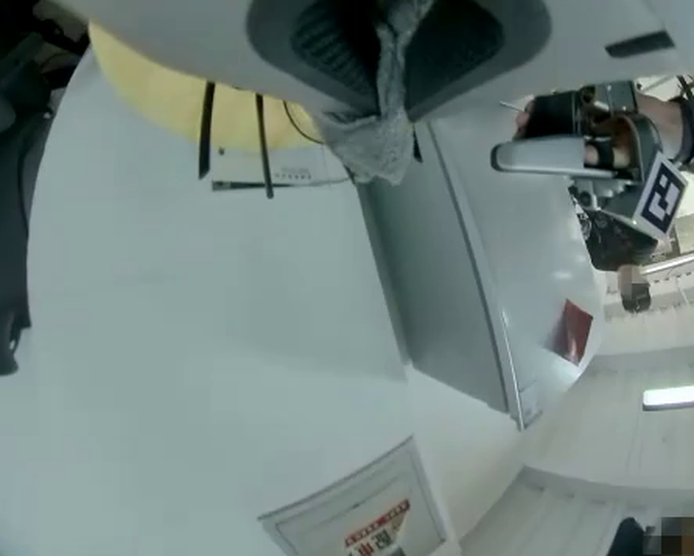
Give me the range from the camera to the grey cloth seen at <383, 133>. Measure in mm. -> 83 millimetres
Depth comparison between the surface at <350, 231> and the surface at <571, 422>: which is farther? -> the surface at <571, 422>
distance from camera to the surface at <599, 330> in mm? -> 529 millimetres
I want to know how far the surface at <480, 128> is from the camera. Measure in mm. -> 475 millimetres
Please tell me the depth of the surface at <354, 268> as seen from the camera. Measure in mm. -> 677 millimetres
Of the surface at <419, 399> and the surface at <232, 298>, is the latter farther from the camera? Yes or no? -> no
